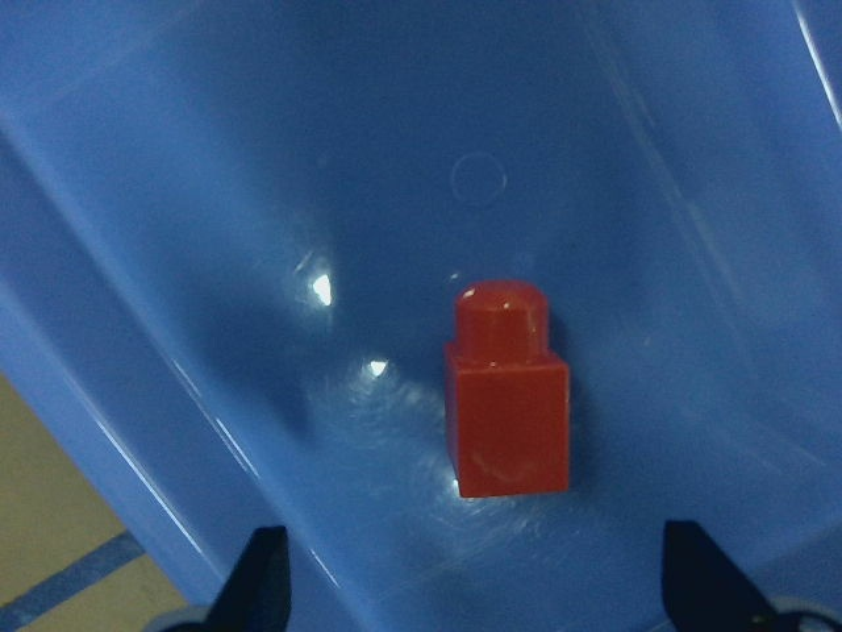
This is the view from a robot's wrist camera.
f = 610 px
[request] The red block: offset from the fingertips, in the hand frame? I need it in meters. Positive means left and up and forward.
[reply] [-0.010, 0.040, 0.007]
